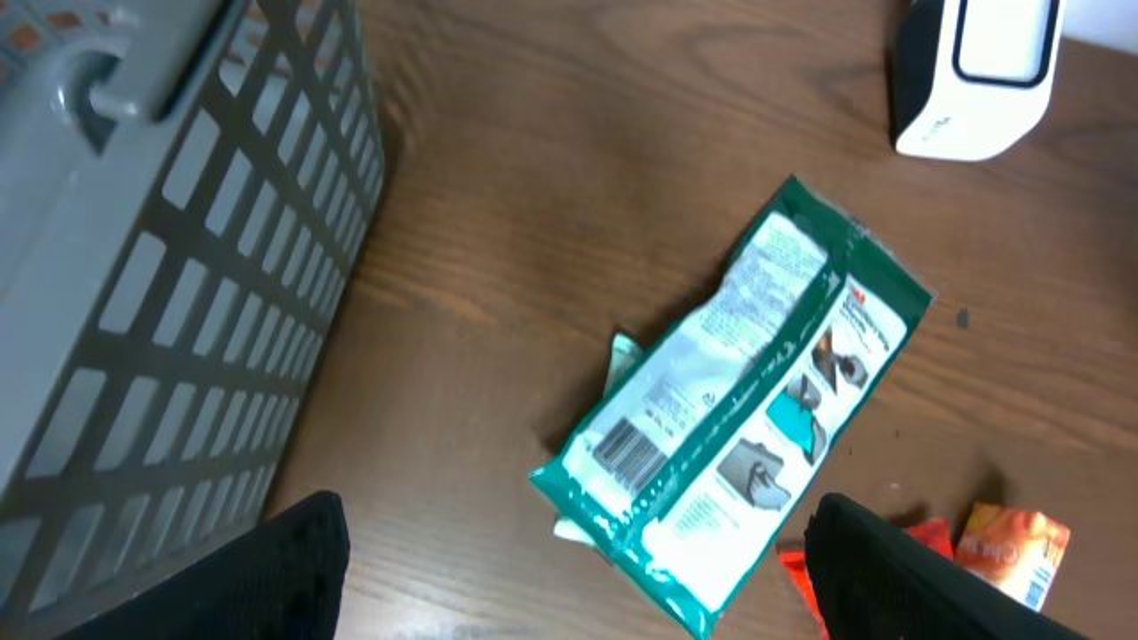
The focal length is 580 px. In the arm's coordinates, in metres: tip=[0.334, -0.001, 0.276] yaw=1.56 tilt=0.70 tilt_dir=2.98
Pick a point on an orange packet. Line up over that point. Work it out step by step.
Orange packet: at (1014, 541)
Where the gripper would land: (514, 473)
Offset right in the image ≈ 0.303 m
Offset up in the image ≈ -0.038 m
Image right, in the arm's axes = (cos(yaw), sin(yaw)) = (cos(1.56), sin(1.56)) = (0.011, 1.000)
Image up, in the arm's axes = (-sin(yaw), cos(yaw)) = (-1.000, 0.011)
Move = offset right × image right + offset up × image up = 0.303 × (0.011, 1.000) + (-0.038) × (-1.000, 0.011) = (0.041, 0.303) m
Target = tip + move = (0.334, -0.001) + (0.041, 0.303) = (0.375, 0.302) m
Length of the move = √(0.041² + 0.303²) = 0.306 m
Lined up before moving (within 0.02 m)? 0.306 ≥ 0.02, so no
